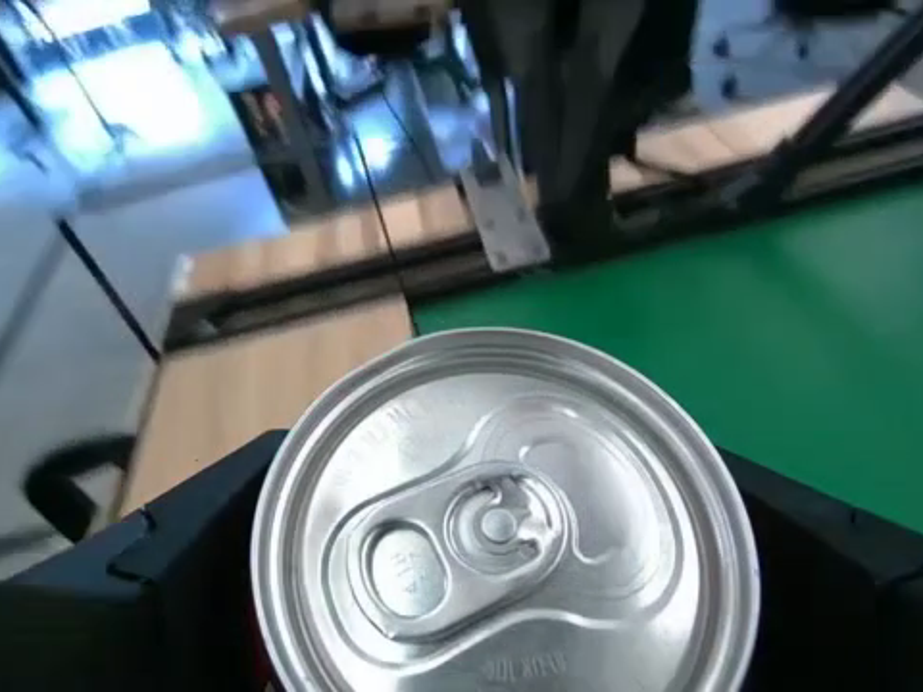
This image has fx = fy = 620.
Hey, is the red can at (500, 519) within 0.078 meters of your fingertips right now? Return a boolean.
True
